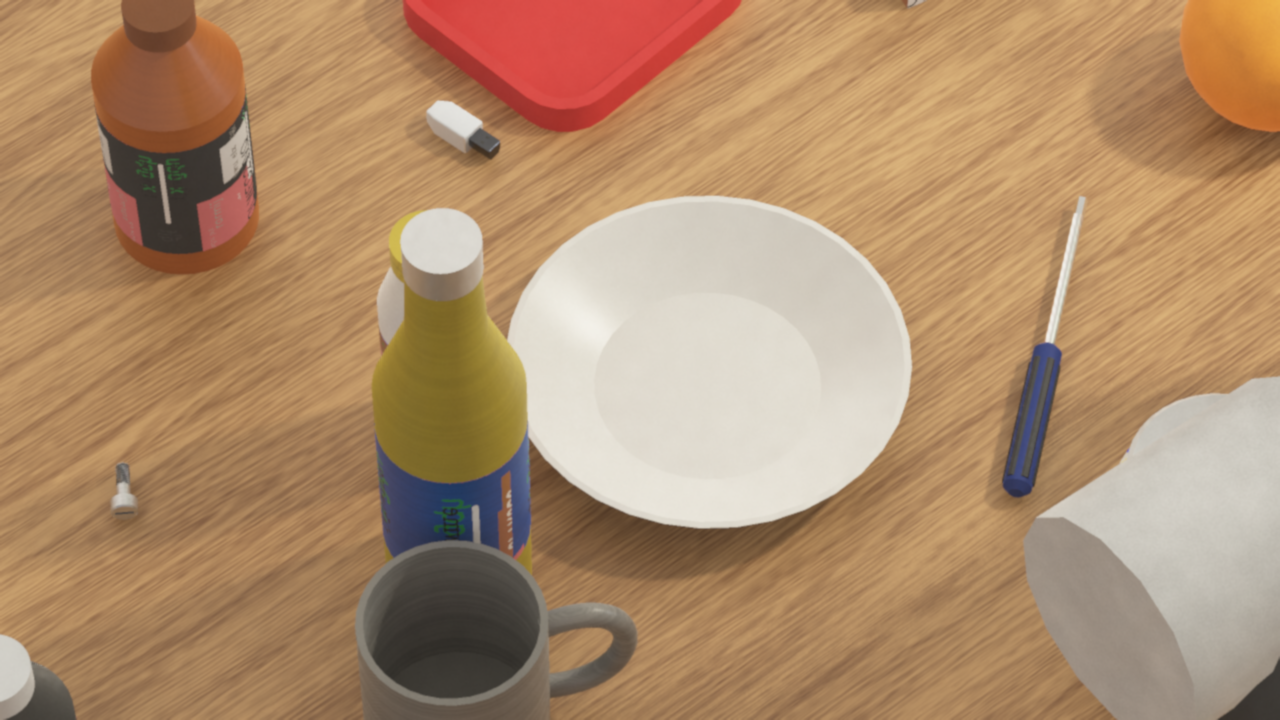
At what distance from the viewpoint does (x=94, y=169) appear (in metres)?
1.825

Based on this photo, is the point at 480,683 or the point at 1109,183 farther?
the point at 1109,183

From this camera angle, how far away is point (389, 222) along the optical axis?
5.937ft

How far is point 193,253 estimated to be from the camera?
5.843 ft

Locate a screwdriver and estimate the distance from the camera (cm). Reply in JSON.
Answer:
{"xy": [1041, 380], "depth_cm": 174.8}

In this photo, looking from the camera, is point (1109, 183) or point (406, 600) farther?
point (1109, 183)

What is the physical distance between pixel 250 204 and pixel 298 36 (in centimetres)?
11.6

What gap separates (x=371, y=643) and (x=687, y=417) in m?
0.194

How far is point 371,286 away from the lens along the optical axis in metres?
1.790

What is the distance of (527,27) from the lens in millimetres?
1870

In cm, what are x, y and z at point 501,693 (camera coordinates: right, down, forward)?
(-5.3, 12.7, 157.7)

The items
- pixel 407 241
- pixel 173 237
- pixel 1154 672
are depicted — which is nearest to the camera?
pixel 1154 672

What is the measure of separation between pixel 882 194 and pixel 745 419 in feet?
0.453

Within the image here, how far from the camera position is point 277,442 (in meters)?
1.742

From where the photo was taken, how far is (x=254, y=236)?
5.921 ft

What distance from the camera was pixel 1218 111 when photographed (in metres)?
1.824

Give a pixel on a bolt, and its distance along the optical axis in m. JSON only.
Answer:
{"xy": [123, 498], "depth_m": 1.712}

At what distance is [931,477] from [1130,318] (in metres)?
0.122

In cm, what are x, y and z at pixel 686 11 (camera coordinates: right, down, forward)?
(2.1, -15.8, 187.6)
